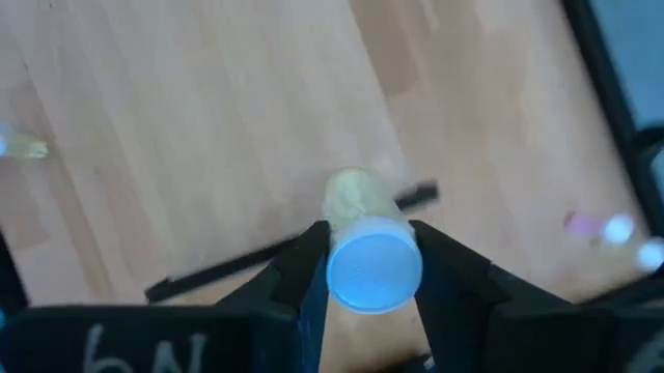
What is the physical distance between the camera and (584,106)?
41.3cm

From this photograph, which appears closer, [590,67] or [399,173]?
[399,173]

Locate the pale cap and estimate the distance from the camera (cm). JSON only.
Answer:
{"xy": [375, 271], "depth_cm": 8.8}

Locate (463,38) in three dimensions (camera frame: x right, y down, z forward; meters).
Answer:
(0.161, -0.179, 0.408)

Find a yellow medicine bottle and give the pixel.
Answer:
[357, 197]

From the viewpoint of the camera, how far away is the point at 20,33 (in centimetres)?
38.2

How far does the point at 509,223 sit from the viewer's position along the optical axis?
407 mm

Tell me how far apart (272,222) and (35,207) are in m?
0.321

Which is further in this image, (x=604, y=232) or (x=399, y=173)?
(x=604, y=232)

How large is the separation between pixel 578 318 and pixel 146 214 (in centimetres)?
26.0

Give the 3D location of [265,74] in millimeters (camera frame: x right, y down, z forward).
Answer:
(-49, -83, 250)

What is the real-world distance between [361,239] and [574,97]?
45.5 centimetres

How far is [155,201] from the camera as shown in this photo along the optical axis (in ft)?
0.800

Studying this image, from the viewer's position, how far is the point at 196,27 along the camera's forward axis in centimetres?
24.8

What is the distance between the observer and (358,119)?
0.830ft

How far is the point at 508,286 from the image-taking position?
66 millimetres

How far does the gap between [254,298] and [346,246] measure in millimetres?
30

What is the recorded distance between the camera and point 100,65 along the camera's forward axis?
0.800ft

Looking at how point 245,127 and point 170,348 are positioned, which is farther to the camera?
point 245,127
